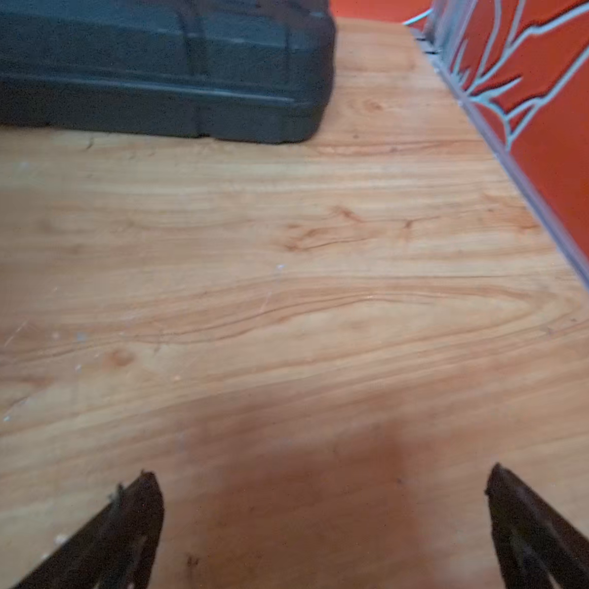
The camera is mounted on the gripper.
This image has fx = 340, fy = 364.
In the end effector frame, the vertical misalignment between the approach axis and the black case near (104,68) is eleven centimetres up.
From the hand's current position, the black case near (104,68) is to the left.
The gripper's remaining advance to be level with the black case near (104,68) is fifteen centimetres.
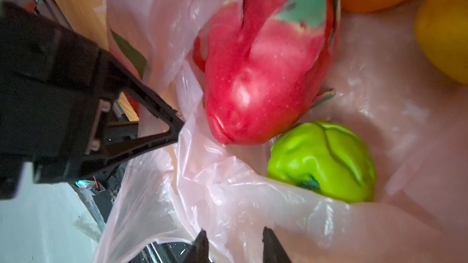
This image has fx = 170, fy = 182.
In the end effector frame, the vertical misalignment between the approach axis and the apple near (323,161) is four centimetres up.
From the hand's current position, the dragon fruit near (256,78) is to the right.
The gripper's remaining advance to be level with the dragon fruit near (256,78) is three centimetres.
